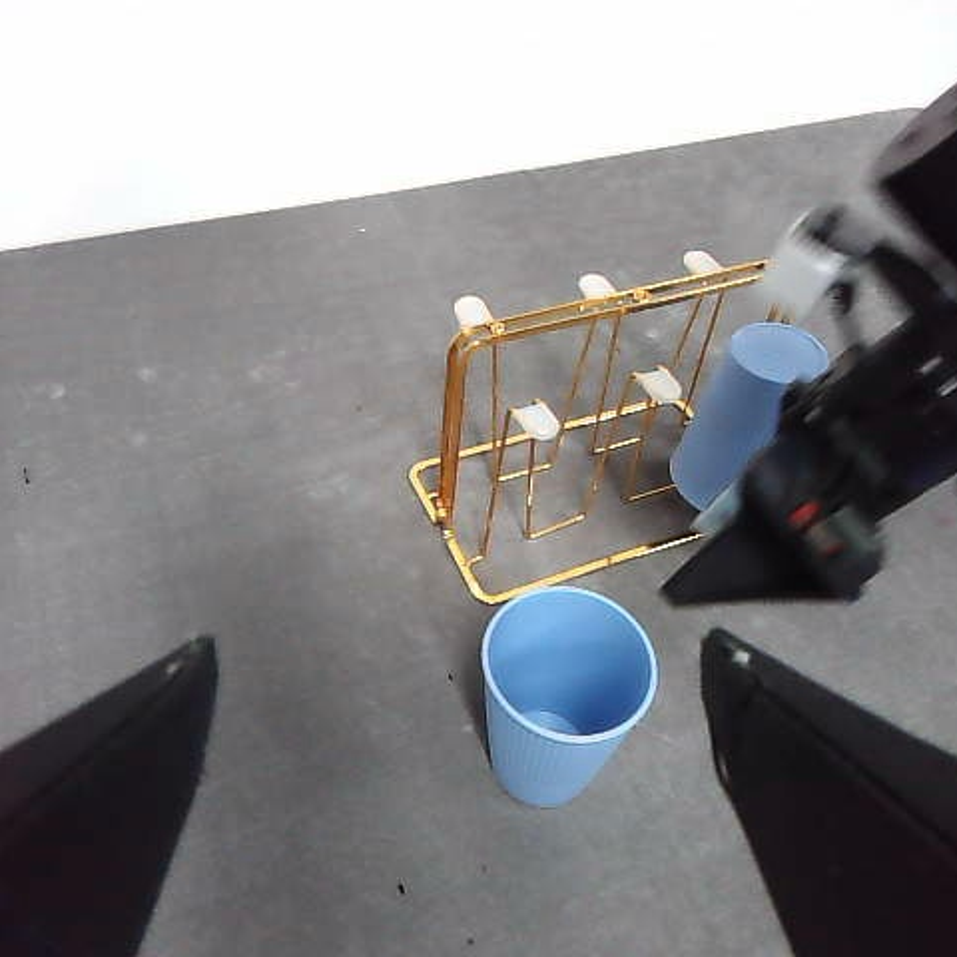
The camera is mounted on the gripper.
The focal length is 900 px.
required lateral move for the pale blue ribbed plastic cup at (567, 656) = right
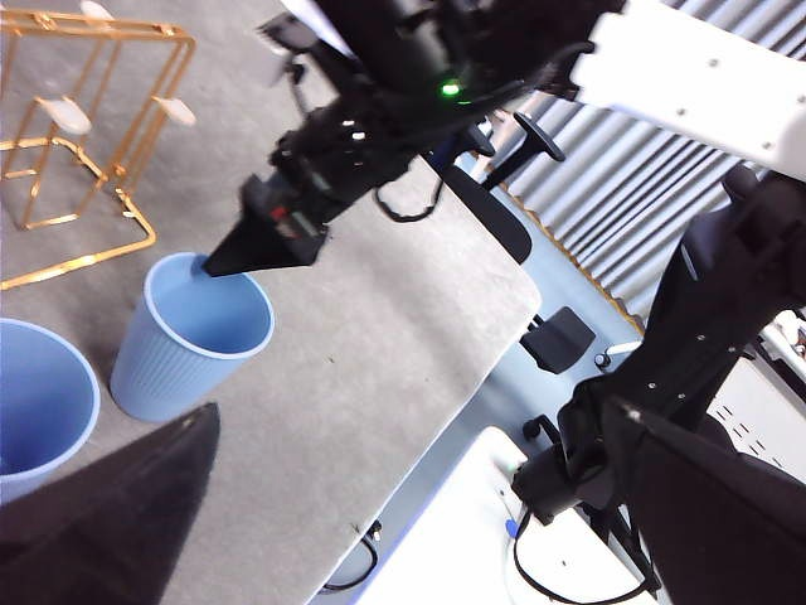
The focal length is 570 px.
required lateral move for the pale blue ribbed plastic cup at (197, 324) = left
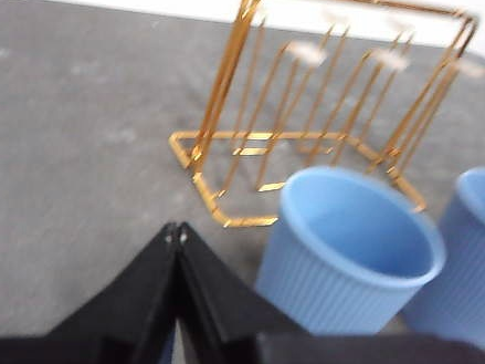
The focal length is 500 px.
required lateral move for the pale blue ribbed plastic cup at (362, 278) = right
